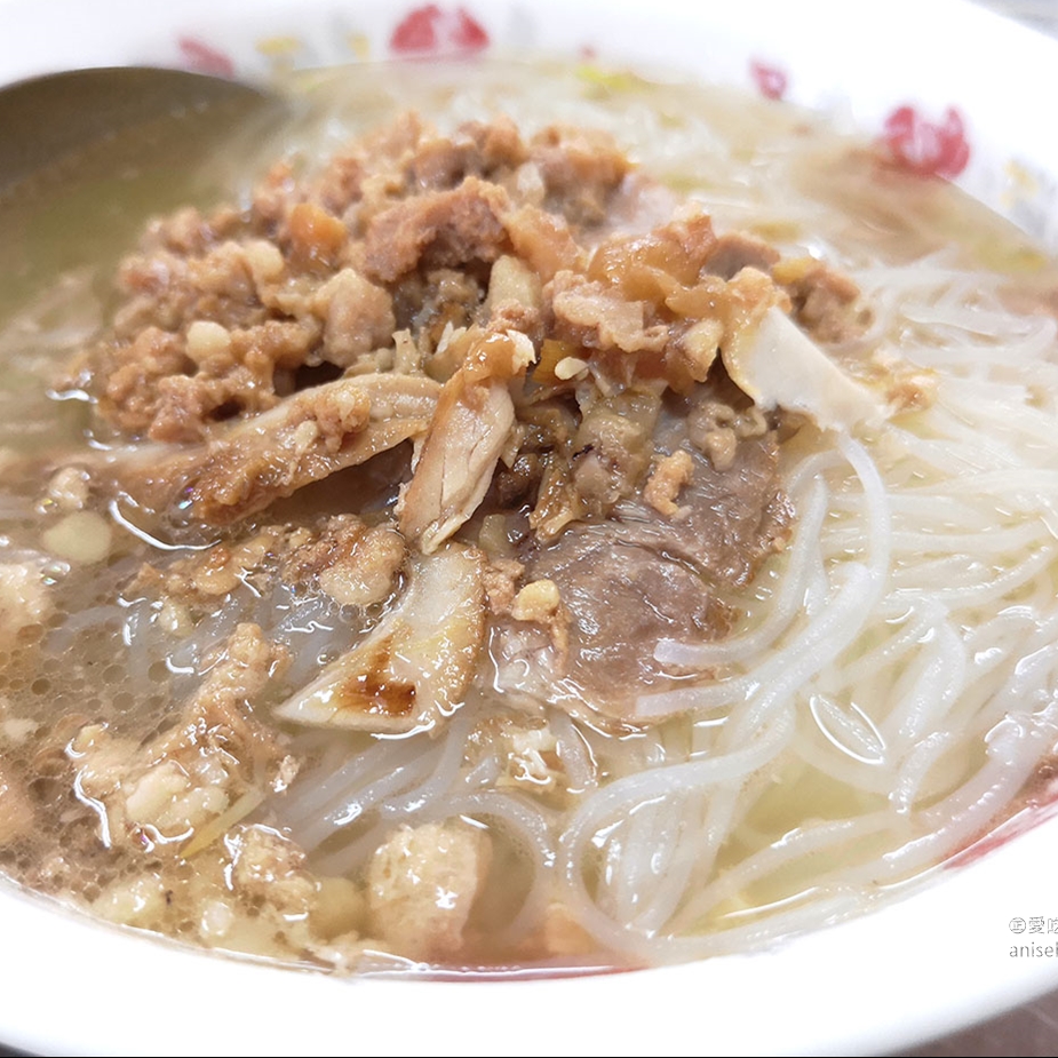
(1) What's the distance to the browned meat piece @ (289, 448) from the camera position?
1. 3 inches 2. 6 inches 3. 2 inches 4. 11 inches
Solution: 2. 6 inches
